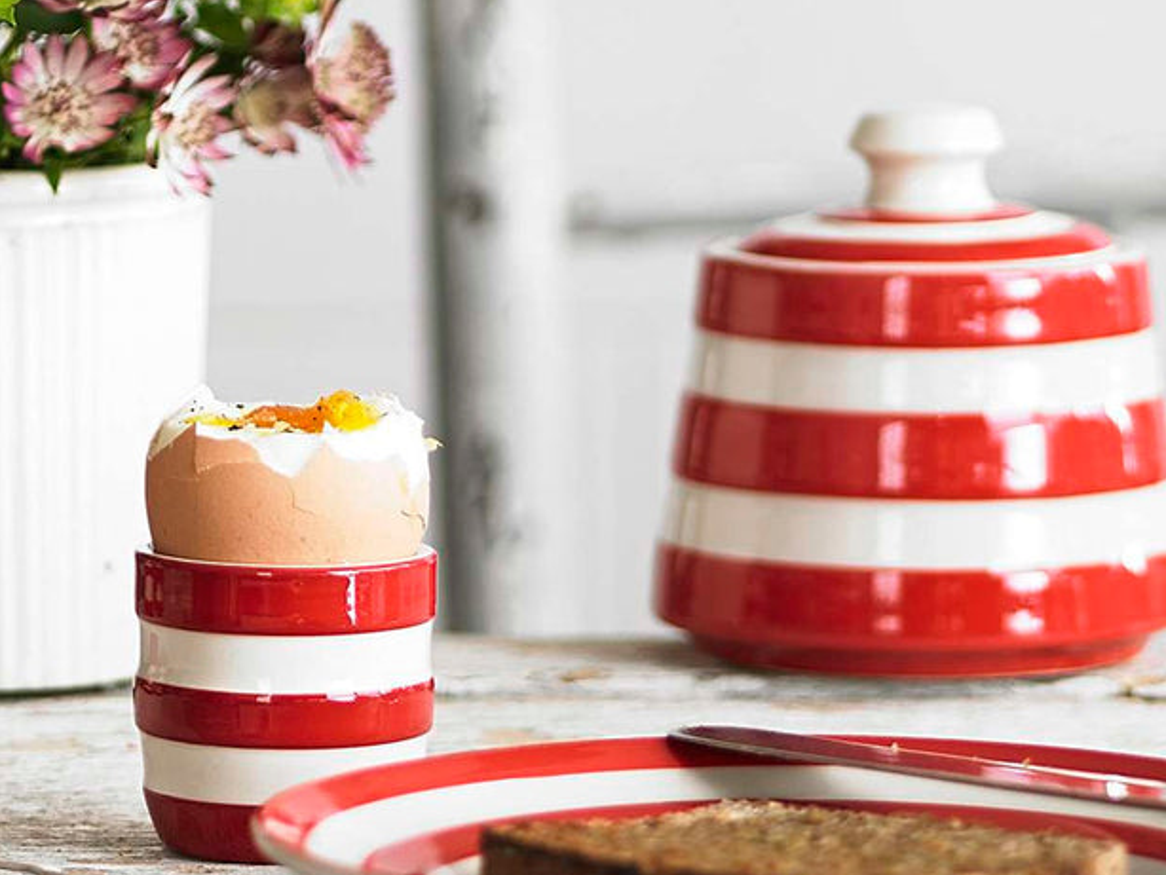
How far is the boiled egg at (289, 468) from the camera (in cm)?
93.5
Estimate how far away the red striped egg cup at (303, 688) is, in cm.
93.6
